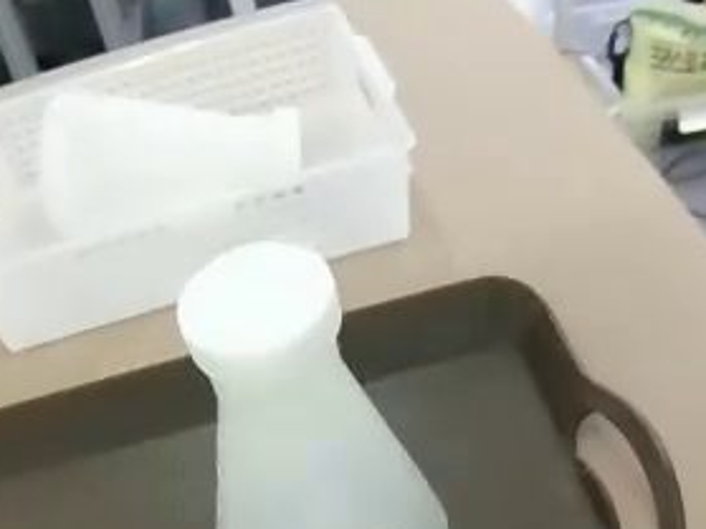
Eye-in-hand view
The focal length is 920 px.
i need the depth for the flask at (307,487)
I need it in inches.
12.4 inches

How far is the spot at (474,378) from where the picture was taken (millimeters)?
475 millimeters

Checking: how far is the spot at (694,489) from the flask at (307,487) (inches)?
8.0 inches

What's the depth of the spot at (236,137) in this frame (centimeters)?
58.5 centimeters

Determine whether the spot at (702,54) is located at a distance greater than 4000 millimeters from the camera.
no

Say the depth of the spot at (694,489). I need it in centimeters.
40.7 centimeters

